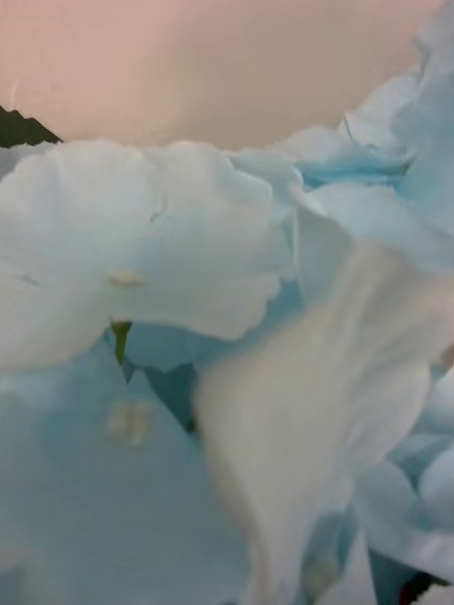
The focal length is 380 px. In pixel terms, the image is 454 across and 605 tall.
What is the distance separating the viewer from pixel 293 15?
105mm

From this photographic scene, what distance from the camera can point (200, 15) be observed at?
98 mm

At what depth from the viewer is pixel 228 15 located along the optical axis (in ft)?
0.327

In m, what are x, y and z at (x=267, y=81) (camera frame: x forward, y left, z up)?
(0.106, -0.011, 0.062)

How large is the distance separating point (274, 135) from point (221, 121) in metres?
0.016

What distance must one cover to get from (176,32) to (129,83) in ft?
0.060

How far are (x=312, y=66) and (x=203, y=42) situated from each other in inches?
1.29

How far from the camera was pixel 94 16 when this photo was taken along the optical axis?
9.1cm

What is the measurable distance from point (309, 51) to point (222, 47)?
26mm

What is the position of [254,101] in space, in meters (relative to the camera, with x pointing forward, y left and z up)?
(0.106, -0.008, 0.057)

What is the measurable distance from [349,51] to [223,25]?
1.54 inches

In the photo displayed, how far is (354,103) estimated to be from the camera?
0.377 feet

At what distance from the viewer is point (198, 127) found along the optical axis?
0.339 ft

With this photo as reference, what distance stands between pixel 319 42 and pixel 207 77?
0.118 feet

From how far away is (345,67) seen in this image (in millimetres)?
112

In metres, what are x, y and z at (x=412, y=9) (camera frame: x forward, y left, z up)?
(0.115, -0.057, 0.090)

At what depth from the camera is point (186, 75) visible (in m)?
0.100

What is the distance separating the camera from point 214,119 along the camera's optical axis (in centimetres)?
10.4
